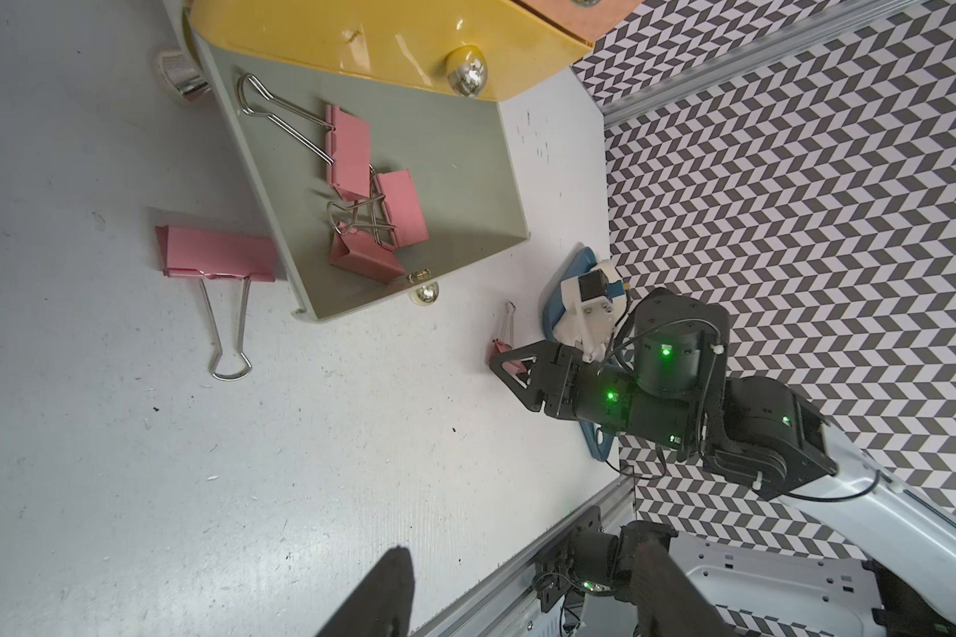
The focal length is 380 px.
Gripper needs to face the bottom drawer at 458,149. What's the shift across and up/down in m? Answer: 0.037m to the left; 0.075m up.
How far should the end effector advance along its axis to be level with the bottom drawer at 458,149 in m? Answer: Approx. 0.289m.
